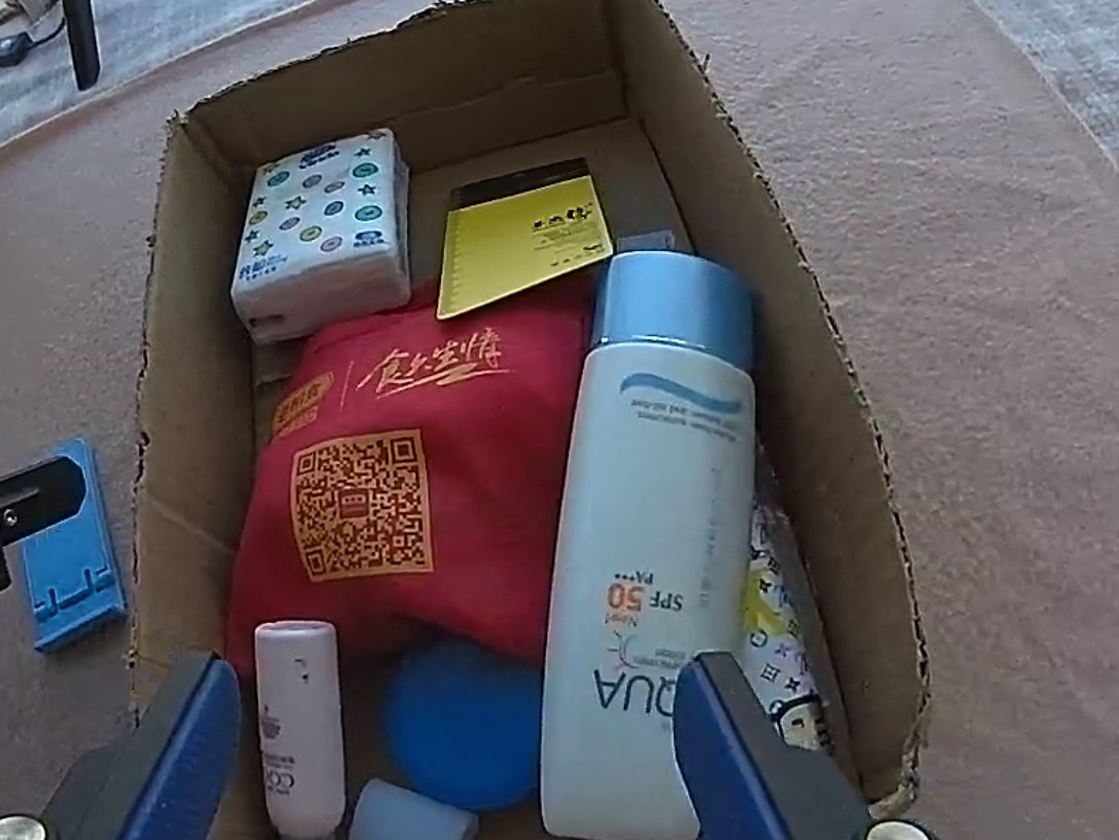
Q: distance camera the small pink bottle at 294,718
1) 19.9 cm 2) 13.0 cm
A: 1
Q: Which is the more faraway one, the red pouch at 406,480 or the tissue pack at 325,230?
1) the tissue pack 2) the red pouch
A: 1
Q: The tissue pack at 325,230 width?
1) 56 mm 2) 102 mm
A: 1
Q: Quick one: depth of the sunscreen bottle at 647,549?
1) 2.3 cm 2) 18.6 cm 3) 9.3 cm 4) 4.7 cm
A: 2
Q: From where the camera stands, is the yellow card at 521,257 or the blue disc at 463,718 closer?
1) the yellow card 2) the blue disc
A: 2
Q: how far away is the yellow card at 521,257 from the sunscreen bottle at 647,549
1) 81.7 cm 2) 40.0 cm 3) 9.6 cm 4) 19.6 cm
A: 3
